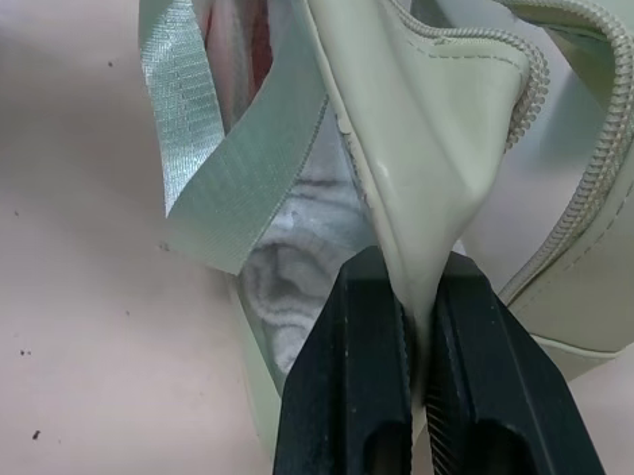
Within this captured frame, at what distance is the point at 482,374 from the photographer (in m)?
0.063

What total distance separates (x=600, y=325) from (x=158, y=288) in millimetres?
153

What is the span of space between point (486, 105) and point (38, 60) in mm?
244

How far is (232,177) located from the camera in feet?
0.455

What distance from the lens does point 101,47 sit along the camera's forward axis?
0.265m

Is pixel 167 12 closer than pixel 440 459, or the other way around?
pixel 440 459

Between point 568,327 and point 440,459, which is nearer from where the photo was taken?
point 440,459

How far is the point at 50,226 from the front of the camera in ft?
0.691

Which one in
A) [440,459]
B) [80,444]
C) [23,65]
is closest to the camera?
[440,459]

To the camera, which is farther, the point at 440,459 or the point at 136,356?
the point at 136,356

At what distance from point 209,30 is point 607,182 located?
6.14 inches

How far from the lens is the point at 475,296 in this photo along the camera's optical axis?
0.070 m

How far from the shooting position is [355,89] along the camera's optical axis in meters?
0.076

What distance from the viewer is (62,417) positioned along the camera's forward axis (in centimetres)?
17.8

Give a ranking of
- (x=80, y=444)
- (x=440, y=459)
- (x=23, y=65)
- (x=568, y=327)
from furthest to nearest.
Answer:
(x=23, y=65)
(x=80, y=444)
(x=568, y=327)
(x=440, y=459)

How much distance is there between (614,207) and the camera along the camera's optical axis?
0.077 meters

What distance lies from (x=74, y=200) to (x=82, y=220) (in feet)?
0.034

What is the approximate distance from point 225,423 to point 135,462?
29mm

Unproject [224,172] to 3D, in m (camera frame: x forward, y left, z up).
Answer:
(0.139, 0.024, 0.017)

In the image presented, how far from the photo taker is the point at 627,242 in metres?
0.082

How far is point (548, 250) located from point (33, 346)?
17.2cm

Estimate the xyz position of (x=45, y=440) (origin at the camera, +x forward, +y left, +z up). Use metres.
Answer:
(0.174, 0.085, -0.063)

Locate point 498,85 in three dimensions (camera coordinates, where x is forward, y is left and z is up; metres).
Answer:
(0.084, -0.030, 0.025)
